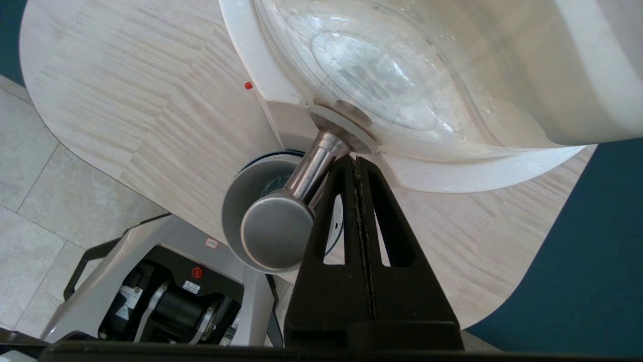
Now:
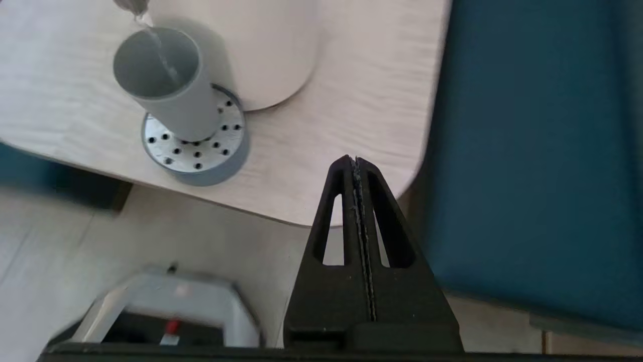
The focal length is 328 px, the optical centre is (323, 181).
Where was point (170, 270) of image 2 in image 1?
hidden
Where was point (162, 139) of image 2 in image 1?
hidden
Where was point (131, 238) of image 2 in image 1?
hidden
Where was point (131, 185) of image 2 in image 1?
hidden
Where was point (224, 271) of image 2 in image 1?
hidden
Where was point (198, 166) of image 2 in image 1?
hidden
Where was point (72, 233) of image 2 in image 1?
hidden
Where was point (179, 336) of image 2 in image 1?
[199, 286]
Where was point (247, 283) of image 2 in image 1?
hidden
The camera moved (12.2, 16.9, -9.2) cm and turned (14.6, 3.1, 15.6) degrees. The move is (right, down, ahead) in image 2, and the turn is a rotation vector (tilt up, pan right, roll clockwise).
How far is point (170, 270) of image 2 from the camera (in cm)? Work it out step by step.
Same point in image 1: hidden, so can't triangulate
Depth: about 102.7 cm
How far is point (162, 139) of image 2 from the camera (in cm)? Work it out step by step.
Same point in image 1: hidden, so can't triangulate
Depth: about 37.5 cm
